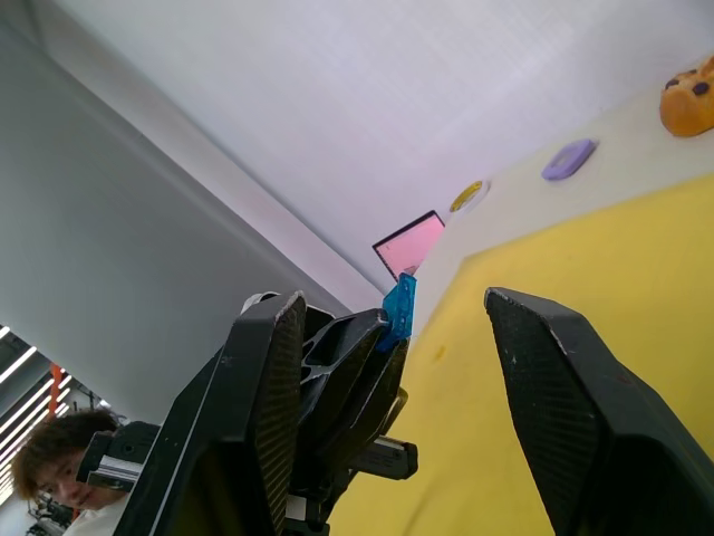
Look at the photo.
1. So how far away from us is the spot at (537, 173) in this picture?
About 603 millimeters.
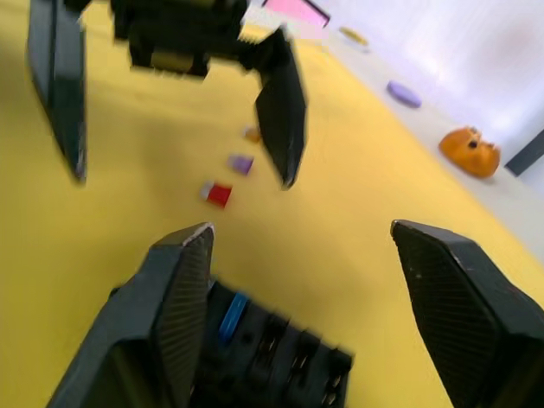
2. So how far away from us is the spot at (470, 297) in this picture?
About 65 millimeters.
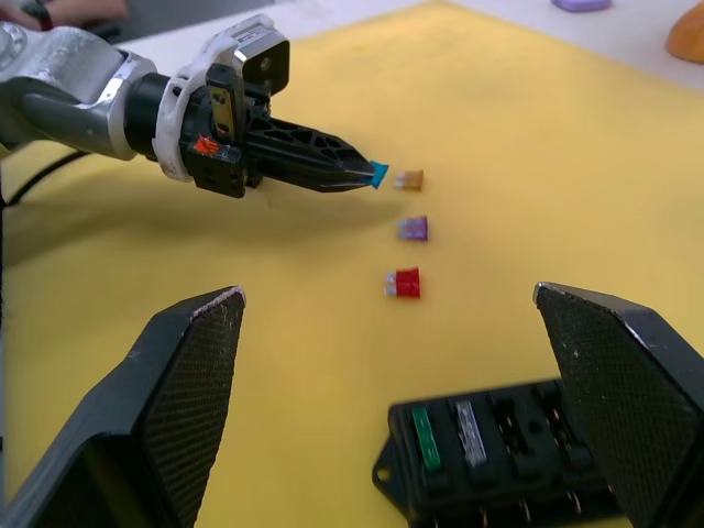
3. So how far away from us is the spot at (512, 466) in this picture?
About 148 millimeters.
